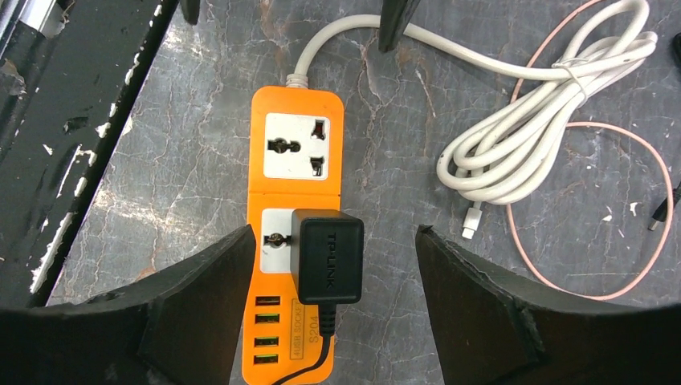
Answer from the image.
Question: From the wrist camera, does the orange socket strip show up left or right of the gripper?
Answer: My answer: left.

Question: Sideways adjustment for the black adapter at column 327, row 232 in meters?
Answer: From here, 0.003 meters to the left.

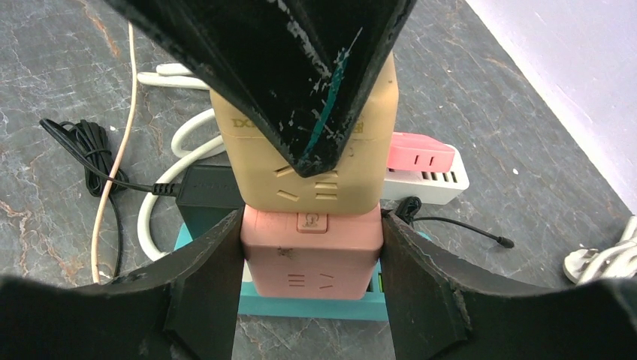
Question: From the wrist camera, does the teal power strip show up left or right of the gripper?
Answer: My answer: right.

